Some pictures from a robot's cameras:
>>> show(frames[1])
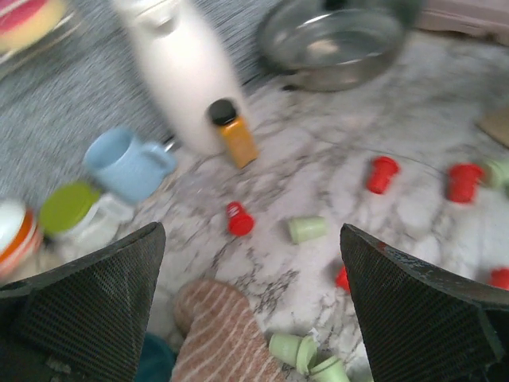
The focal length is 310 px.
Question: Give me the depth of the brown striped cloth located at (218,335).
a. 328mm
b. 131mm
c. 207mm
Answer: a. 328mm

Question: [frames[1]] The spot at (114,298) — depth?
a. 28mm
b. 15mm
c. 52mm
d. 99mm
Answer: d. 99mm

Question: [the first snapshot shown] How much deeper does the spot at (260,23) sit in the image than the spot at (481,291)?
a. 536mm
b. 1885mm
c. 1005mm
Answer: a. 536mm

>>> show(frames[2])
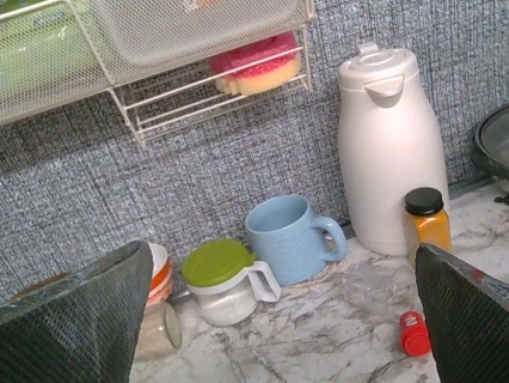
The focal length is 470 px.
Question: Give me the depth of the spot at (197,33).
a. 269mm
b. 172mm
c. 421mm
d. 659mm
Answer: c. 421mm

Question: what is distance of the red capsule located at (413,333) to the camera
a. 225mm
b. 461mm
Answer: b. 461mm

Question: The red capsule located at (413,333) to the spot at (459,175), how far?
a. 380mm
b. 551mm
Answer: a. 380mm

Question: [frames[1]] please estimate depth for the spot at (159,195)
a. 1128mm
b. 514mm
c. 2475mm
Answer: b. 514mm

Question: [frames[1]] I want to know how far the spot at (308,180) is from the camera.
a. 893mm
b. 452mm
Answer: b. 452mm

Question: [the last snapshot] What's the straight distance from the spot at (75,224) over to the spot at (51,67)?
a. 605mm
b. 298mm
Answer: b. 298mm

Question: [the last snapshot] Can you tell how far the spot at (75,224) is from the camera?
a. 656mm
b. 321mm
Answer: a. 656mm

